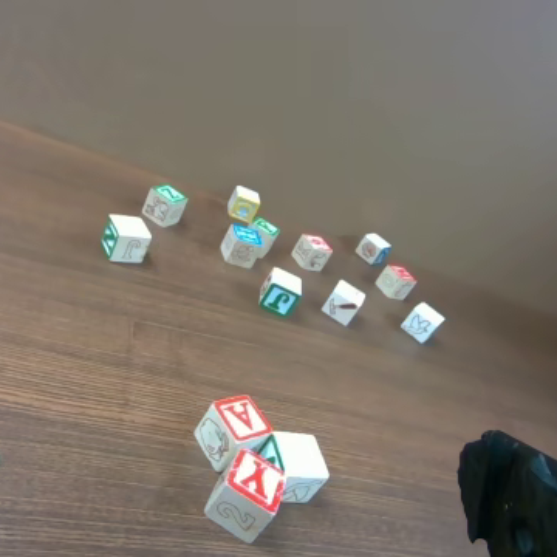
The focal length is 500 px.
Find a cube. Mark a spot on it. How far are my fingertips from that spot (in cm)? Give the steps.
Where the fingertips would meet: pixel (229, 457), depth ≈ 9.5 cm
Cube: pixel (245, 497), depth ≈ 25.4 cm
Ahead = object depth - fingertip depth = 25.4 - 9.5 = 15.9 cm
Right of the fingertips ≈ 0.6 cm
Down from the fingertips ≈ 7.6 cm
Straight-line distance = √(ahead² + right² + down²) = √(15.9² + 0.6² + 7.6²) = 17.6 cm
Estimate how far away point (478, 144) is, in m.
0.624
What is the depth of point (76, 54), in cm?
51.1
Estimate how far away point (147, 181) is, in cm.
56.6
